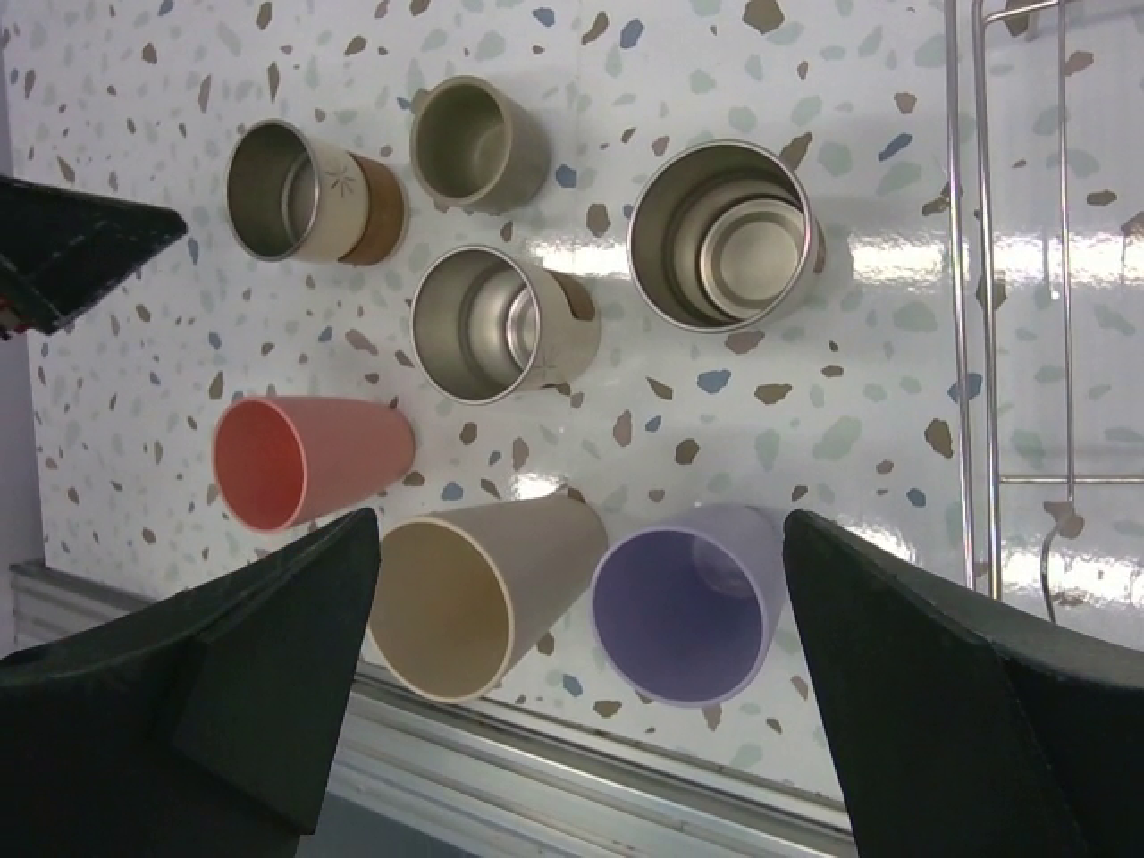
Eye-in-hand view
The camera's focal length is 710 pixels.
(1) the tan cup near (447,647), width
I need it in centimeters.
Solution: 7.9 centimeters
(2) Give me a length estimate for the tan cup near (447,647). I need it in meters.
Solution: 0.120 meters
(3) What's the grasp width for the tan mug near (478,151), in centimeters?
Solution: 7.5 centimeters
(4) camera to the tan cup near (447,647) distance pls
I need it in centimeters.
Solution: 34.8 centimeters
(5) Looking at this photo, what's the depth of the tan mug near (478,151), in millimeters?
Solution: 413 millimeters
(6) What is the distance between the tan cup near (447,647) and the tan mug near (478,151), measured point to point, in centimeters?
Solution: 28.1 centimeters
